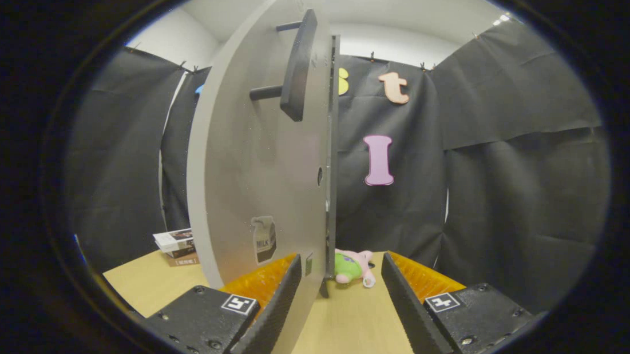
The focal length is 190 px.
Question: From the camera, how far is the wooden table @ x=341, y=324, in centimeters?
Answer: 36.3 cm or so.

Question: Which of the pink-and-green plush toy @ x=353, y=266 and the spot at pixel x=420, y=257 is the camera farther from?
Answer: Farther: the spot at pixel x=420, y=257

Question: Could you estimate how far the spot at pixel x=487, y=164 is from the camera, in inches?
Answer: Roughly 24.4 in from the viewpoint.

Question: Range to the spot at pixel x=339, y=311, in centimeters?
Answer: 42.5 cm, roughly.

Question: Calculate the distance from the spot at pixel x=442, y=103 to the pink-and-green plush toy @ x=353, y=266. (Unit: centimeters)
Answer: approx 123.0 cm

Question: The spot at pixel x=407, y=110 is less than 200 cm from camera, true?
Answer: yes

